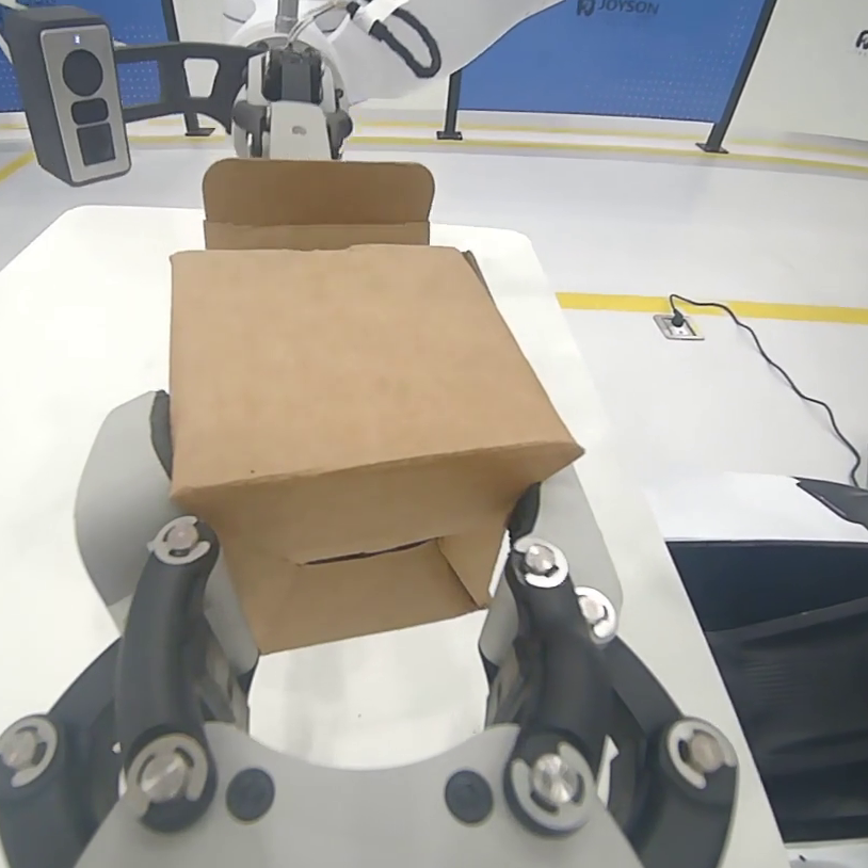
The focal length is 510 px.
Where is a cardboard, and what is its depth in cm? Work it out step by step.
Location: (365, 420)
Opposite edges: (174, 452), (571, 439)
Apparent span = √((571 - 174)² + (452 - 439)²) = 397 px
Real span ≈ 7.6 cm
Distance = focal length · real span / apparent span = 510 · 7.6 / 397 = 9.8 cm
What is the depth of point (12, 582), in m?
0.29
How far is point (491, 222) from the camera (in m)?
2.11
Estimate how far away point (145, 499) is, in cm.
9.0
